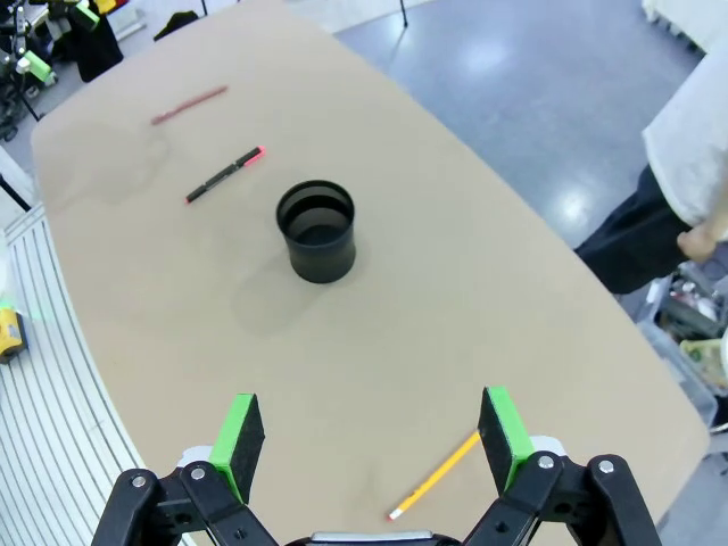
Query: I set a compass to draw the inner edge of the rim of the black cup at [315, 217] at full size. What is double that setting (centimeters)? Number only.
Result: 7.5
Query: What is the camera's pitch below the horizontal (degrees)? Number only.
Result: 67
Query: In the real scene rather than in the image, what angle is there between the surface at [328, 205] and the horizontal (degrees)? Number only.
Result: 84
